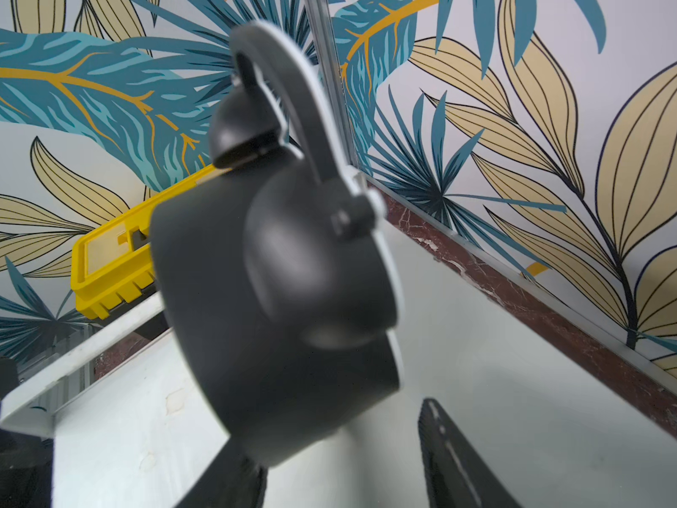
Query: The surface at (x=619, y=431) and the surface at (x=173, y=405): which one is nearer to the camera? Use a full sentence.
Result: Of the surface at (x=173, y=405) and the surface at (x=619, y=431), the one nearer the lens is the surface at (x=619, y=431).
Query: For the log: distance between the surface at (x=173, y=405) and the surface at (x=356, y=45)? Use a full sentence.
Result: As the crow flies, the surface at (x=173, y=405) to the surface at (x=356, y=45) is 62.1 cm.
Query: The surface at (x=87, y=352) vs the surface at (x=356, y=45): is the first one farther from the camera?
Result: No
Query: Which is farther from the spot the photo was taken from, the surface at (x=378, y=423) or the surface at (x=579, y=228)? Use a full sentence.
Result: From the camera's viewpoint, the farther of the surface at (x=378, y=423) and the surface at (x=579, y=228) is the surface at (x=579, y=228).
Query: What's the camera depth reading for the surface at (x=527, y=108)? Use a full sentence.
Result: The z-distance from the camera to the surface at (x=527, y=108) is 35.5 cm.
